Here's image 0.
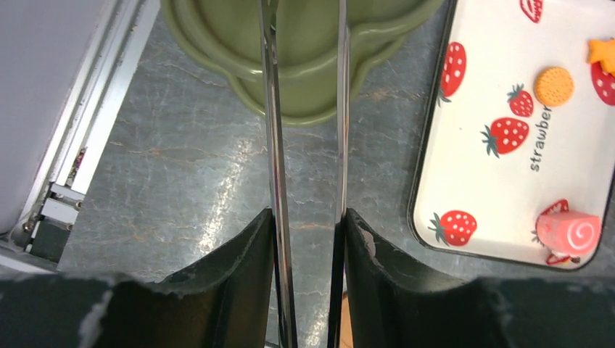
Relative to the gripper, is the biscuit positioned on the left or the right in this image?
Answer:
Right.
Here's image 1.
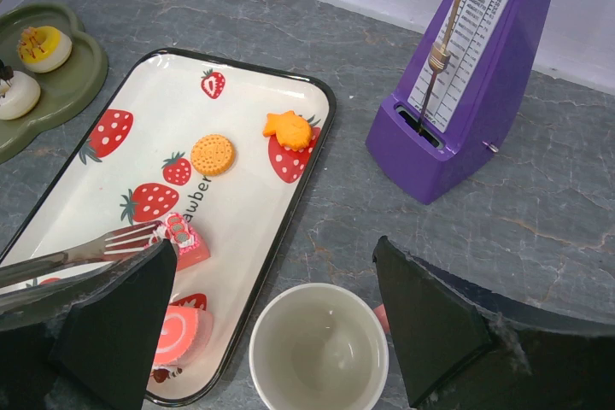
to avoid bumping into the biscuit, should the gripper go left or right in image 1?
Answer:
Right.
